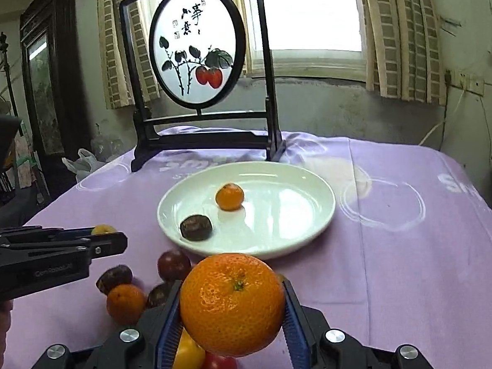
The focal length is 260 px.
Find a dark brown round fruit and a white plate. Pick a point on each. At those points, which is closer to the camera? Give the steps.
Dark brown round fruit: pixel (196, 227), depth ≈ 32.5 cm
White plate: pixel (288, 202), depth ≈ 38.6 cm
Comparison: 32.5 < 38.6
Answer: dark brown round fruit
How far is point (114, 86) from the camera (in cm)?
102.2
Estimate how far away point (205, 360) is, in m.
0.182
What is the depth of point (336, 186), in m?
0.406
